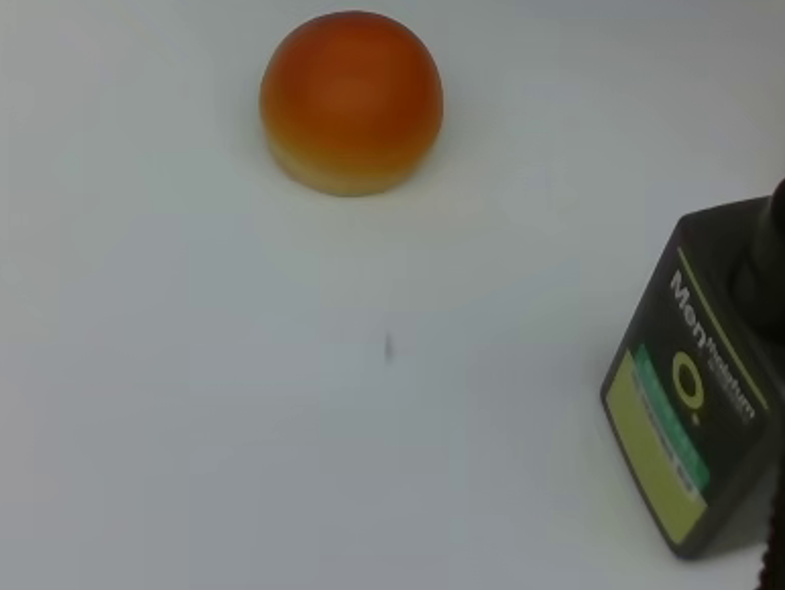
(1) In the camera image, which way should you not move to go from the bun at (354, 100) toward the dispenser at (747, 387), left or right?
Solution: left
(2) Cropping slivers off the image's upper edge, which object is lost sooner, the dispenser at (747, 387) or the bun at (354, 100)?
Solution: the bun
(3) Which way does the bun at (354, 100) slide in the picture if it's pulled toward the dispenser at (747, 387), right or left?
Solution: right
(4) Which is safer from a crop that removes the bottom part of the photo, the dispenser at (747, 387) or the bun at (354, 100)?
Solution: the bun
